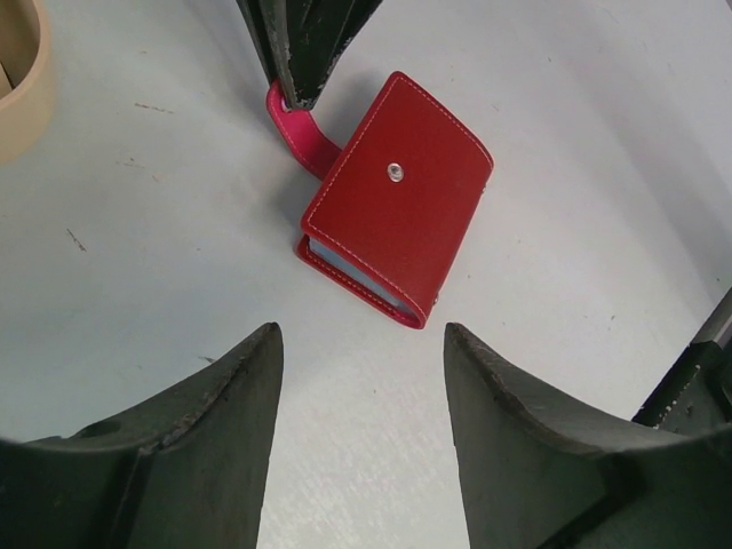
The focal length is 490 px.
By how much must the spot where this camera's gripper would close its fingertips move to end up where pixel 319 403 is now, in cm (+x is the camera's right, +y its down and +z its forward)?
(-1.9, 3.9, 6.8)

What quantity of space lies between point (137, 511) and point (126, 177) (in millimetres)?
177

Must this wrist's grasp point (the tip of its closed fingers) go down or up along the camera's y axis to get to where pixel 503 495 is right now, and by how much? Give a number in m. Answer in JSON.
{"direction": "down", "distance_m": 0.019}

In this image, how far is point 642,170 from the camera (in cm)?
36.4

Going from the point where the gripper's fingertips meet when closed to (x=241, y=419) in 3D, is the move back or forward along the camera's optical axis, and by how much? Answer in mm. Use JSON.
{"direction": "back", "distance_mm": 51}

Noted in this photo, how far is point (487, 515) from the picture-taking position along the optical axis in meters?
0.094

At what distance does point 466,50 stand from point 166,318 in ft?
0.792

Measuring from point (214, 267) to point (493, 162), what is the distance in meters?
0.179

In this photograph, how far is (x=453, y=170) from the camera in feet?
0.814

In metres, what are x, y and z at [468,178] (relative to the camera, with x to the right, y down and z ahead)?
(0.053, -0.049, 0.253)

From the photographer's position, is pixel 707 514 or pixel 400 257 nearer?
pixel 707 514

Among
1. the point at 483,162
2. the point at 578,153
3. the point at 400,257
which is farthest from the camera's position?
the point at 578,153

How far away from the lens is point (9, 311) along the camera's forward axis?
0.573ft

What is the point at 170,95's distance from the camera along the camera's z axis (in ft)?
0.718

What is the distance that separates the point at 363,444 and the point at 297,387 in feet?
0.132

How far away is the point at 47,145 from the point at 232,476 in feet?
0.550

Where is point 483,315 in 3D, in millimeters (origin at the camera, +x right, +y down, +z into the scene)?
(64, 22, 268)

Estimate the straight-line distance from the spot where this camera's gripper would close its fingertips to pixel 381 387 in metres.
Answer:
0.090

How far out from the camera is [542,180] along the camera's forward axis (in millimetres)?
313

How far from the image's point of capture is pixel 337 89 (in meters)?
0.259

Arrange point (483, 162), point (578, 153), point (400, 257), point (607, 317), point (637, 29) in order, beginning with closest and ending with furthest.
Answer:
point (400, 257) < point (483, 162) < point (607, 317) < point (578, 153) < point (637, 29)

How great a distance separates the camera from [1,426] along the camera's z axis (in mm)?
166

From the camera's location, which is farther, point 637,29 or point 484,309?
point 637,29

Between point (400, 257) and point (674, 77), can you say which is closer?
point (400, 257)

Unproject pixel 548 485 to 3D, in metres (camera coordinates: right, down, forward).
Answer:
(0.023, 0.027, 0.062)

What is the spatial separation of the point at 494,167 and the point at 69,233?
0.741ft

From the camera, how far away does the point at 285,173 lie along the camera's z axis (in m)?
0.235
